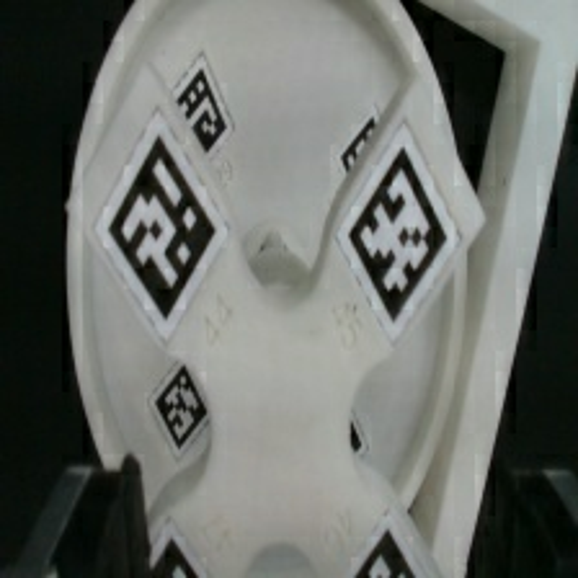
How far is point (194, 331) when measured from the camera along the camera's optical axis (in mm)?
112

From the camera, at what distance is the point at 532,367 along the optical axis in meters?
0.235

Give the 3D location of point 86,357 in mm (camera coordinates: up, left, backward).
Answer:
(-21, 107, -211)

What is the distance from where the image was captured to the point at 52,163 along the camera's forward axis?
8.31 inches

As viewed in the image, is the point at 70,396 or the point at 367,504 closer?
the point at 367,504

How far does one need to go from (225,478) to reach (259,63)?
0.134 metres

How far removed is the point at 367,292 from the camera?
113 millimetres

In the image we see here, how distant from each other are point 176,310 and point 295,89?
0.406 ft

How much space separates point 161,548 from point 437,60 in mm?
182

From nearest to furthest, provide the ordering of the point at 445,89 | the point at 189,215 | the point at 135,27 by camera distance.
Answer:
the point at 189,215 → the point at 135,27 → the point at 445,89

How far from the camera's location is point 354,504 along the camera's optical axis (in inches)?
4.73

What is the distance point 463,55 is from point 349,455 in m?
0.153

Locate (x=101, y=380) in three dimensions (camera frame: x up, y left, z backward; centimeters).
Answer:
(-2.9, 10.3, -22.0)

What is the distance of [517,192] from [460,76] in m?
0.045

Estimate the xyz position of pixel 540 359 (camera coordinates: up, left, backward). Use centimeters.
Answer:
(-2.4, -14.2, -23.5)

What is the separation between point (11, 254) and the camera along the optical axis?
0.706 feet

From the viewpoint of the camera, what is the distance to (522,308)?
20.4 cm

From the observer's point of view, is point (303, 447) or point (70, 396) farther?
point (70, 396)

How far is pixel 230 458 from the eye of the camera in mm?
116

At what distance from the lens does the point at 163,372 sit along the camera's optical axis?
22.6 cm

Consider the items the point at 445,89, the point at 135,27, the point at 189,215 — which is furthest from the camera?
the point at 445,89

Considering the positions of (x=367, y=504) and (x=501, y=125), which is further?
(x=501, y=125)

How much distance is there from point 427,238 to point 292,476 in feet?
0.177
